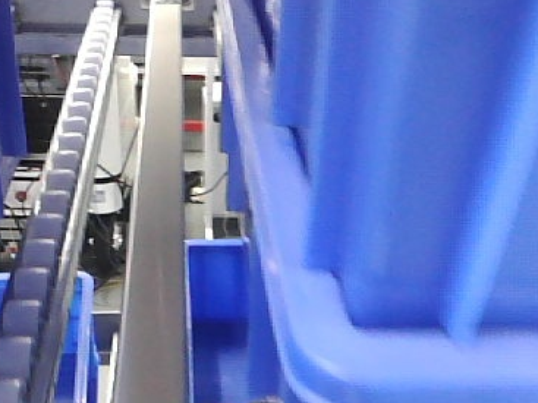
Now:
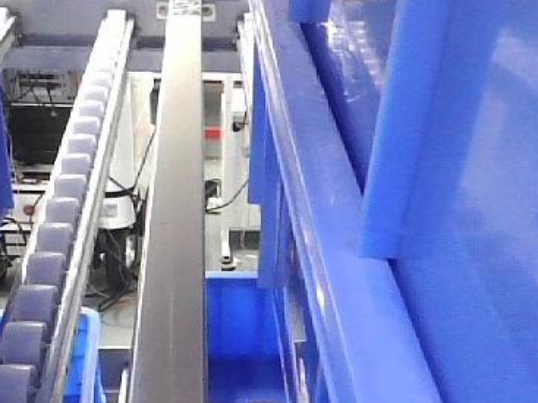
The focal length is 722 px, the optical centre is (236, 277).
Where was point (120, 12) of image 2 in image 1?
[108, 2]
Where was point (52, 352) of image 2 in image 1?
[63, 270]
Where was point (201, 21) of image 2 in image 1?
[181, 10]
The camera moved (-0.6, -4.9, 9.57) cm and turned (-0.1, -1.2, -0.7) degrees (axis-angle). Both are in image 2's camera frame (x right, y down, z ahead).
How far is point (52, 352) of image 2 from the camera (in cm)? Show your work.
Same point in image 1: (63, 270)
Lens distortion: small
Without the rotation = (63, 270) rotated by (0.1, 1.2, 0.7) degrees = (79, 267)
Shift in y = 267 - 352 = -85 px
Pixels from centre = 267 - 277 = -10 px
Depth = (focal length · move down - pixels from centre · move ahead) / shift = (722 · (-4.9) - (-10) · 9.57) / (-85) = (-3537.8 - (-95.7)) / (-85) = -3442.1 / (-85) = 40.5 cm
